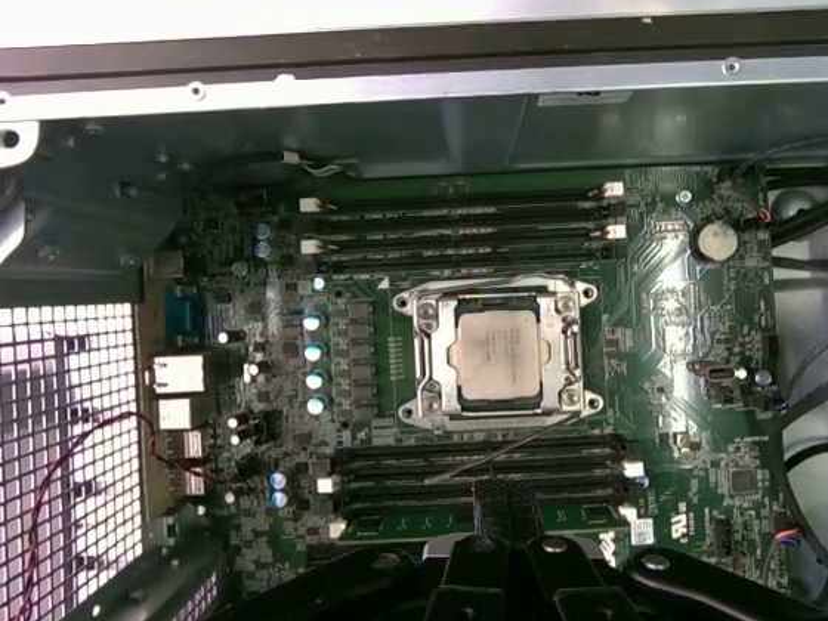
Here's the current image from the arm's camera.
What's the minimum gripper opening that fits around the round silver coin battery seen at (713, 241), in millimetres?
Maybe 24 mm.
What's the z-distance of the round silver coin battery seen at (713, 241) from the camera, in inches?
Its depth is about 11.5 in.
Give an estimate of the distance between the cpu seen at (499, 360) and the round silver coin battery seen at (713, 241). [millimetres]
Best guess: 123 mm.
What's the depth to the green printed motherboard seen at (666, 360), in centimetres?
Depth: 29.8 cm.
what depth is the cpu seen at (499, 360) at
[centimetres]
That's 28.9 cm.
